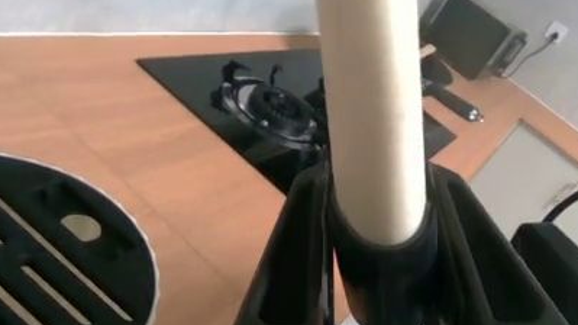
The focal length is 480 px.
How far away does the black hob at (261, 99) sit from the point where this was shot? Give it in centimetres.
85.8
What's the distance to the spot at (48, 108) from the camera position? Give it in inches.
24.2
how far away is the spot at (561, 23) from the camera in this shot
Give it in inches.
63.5
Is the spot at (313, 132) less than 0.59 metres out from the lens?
no
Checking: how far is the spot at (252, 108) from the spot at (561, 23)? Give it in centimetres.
134.7
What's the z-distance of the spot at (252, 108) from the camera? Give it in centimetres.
84.2
